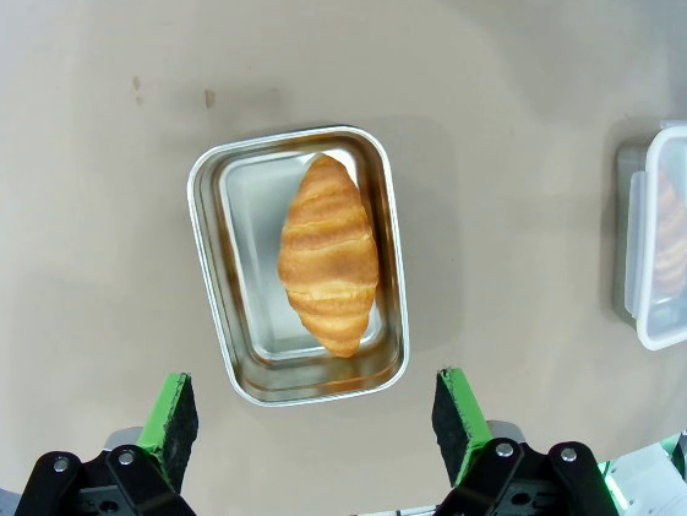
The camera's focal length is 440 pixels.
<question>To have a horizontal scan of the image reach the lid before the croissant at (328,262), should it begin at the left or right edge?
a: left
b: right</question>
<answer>b: right</answer>
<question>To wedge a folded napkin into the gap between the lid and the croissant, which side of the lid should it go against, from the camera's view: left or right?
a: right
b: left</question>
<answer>b: left</answer>
